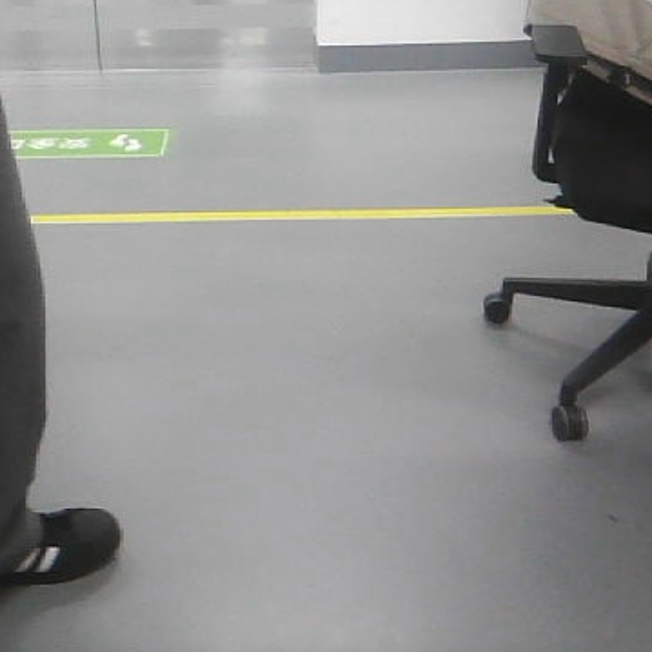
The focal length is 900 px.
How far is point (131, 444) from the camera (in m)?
1.545
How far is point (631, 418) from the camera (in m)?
1.564
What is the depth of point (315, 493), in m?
1.429
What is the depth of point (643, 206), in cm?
132.3
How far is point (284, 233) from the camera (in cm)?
228.6
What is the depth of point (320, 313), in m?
1.954
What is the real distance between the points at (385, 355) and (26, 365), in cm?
90.2
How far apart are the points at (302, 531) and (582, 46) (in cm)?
98.1
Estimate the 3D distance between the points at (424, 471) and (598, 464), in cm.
28.2
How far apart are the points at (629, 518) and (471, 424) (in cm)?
31.0
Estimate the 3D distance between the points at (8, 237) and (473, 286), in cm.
131.0
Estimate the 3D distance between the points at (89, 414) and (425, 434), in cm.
59.4
